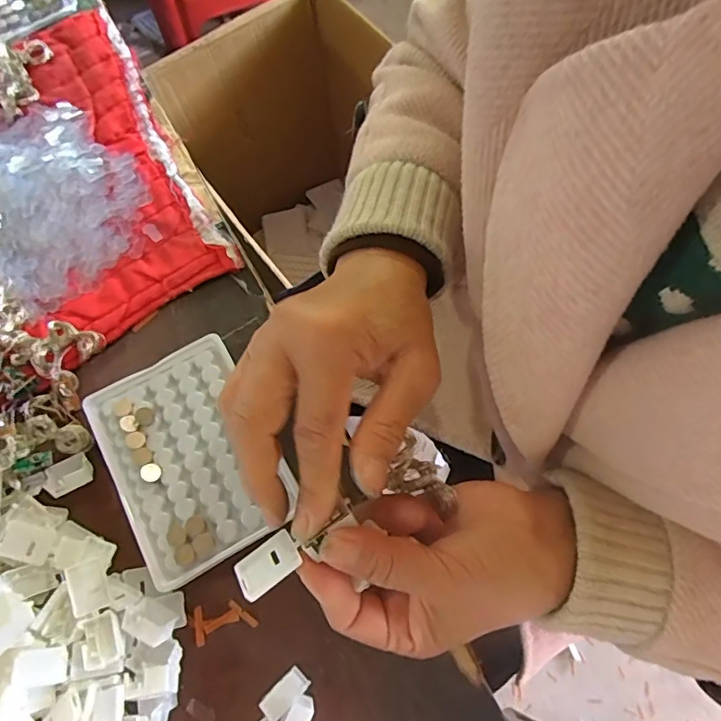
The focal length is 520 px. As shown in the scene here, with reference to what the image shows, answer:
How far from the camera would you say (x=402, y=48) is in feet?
1.142

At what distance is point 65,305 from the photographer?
0.377 meters

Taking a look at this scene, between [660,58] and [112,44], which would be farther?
[112,44]

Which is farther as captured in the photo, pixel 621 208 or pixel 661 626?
pixel 661 626

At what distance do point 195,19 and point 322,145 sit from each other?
63.4 cm

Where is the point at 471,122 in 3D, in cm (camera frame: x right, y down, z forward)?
(4.9, -10.5, 23.1)

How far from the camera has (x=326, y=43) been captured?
0.906 meters

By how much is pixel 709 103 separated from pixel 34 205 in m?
0.429

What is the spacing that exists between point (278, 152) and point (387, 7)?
81.8cm

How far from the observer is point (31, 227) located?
0.394 metres

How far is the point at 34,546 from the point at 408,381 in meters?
0.242

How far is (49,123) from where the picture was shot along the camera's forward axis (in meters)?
0.433

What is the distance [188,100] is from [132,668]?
0.802 meters

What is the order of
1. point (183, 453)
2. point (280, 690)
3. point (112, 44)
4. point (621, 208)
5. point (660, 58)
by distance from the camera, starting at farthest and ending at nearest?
point (112, 44)
point (183, 453)
point (280, 690)
point (621, 208)
point (660, 58)

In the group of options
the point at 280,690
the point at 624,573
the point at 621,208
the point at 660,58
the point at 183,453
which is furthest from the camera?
the point at 183,453

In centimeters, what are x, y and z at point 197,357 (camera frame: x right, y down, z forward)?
(-10.7, -0.2, 34.4)

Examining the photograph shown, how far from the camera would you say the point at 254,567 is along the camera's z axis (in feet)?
0.742

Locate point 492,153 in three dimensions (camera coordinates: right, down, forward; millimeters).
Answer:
(58, -91, 228)

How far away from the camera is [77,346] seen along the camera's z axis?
1.192 feet

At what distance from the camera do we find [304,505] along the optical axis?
0.222 metres

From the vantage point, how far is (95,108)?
0.438 metres

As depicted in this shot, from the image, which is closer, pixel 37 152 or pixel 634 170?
pixel 634 170

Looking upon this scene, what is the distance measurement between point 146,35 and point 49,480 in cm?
158.5
